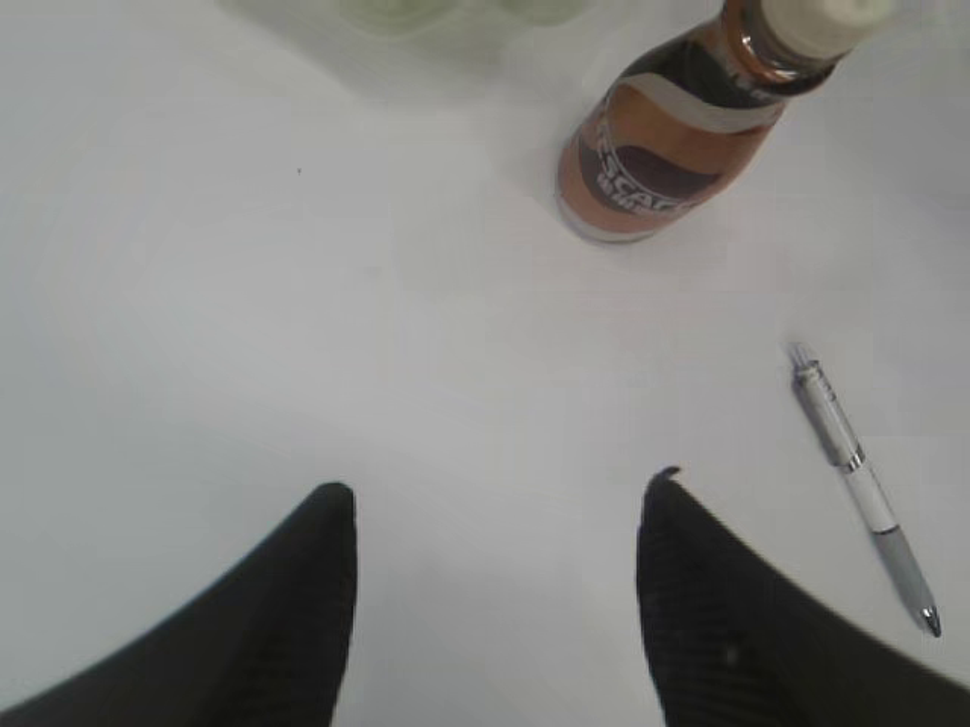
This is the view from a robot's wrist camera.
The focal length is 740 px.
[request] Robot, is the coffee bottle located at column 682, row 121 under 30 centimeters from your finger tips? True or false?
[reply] true
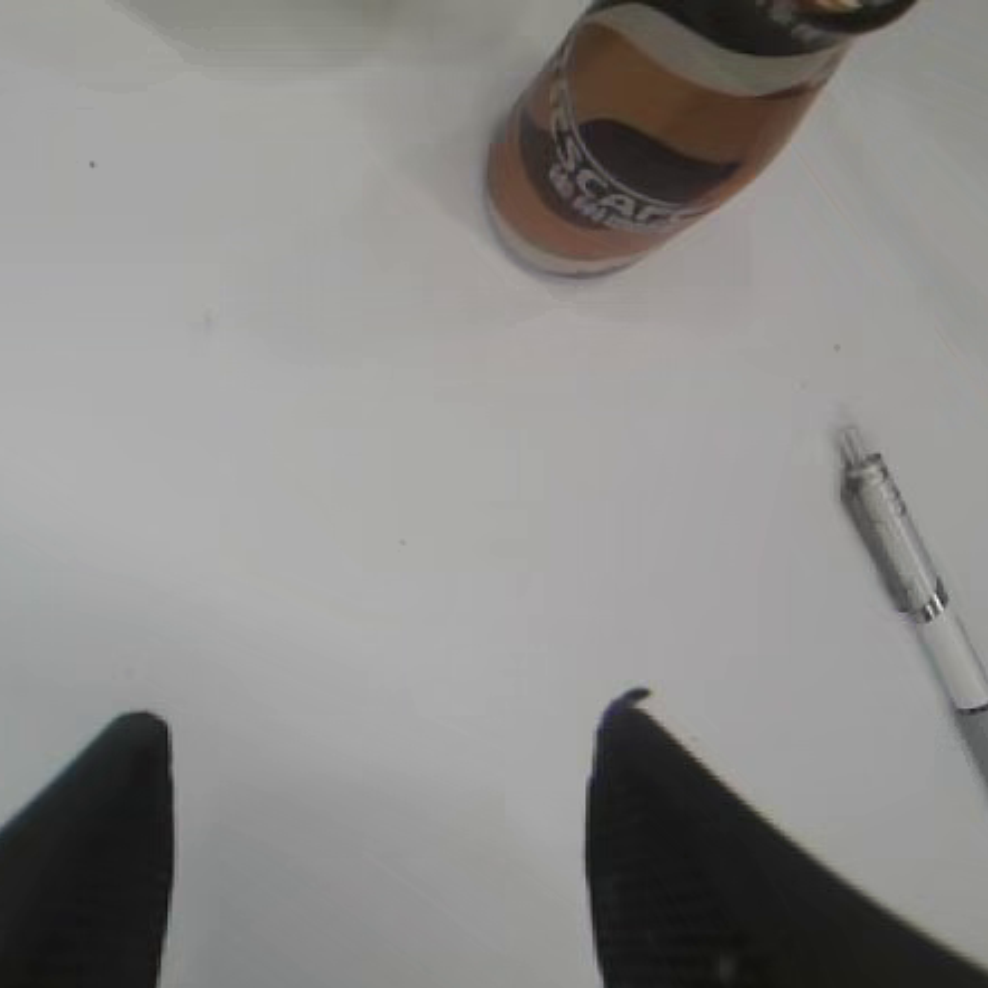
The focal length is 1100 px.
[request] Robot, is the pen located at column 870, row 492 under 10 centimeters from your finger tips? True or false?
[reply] false
